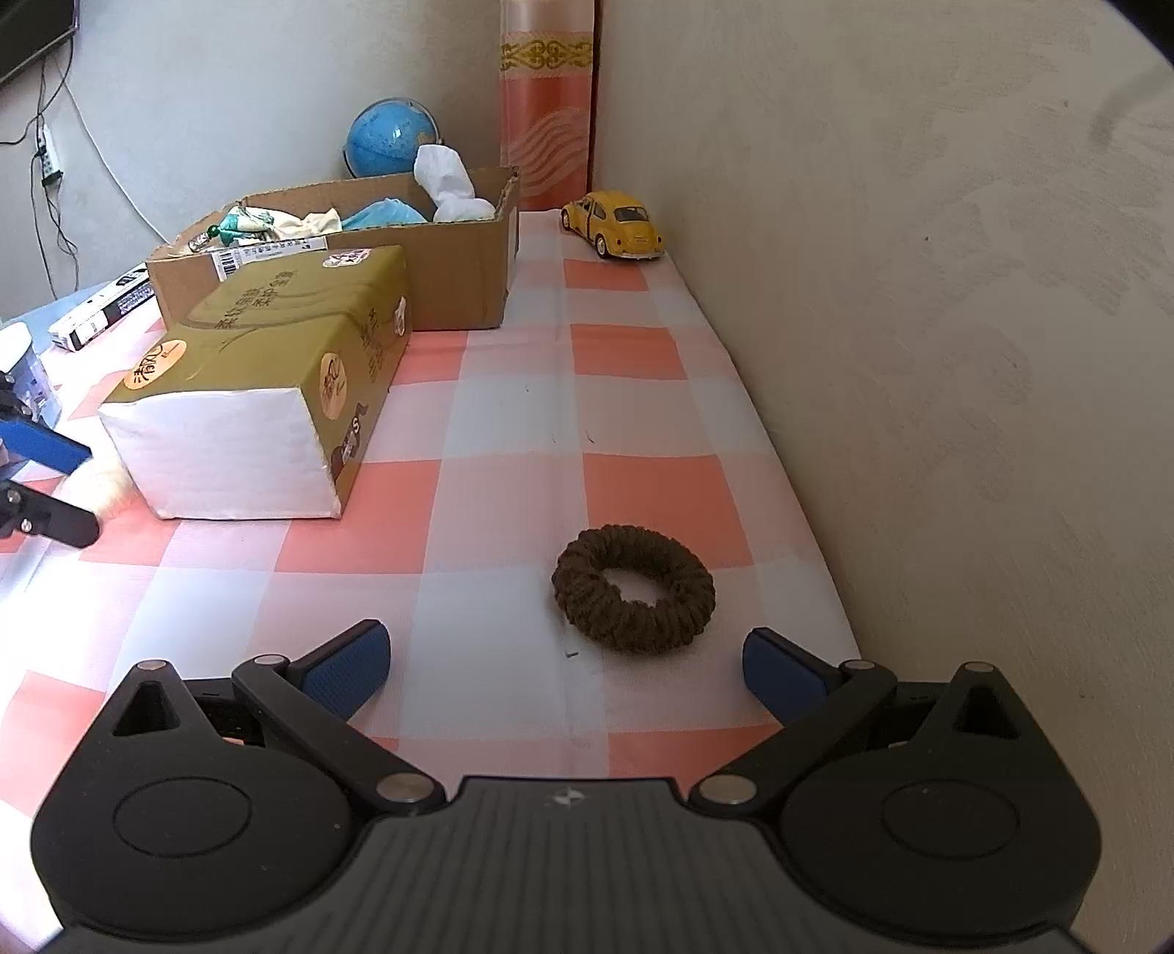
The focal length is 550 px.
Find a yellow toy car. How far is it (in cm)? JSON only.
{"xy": [609, 220], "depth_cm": 36.5}
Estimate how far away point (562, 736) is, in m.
0.14
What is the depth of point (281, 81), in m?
0.86
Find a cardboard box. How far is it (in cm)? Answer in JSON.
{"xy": [250, 415], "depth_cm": 15.3}
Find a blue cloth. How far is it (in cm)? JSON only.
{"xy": [381, 213], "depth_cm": 28.8}
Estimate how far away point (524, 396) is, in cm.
24.4
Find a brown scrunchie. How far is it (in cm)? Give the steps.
Pixel: (593, 604)
Edge pixels: (559, 559), (708, 621)
Size in the image = √((708 - 559)² + (621 - 559)²) = 161 px
Physical size ≈ 4.7 cm
Depth = focal length × physical size / size in the image = 550 × 4.7 / 161 = 16.1 cm
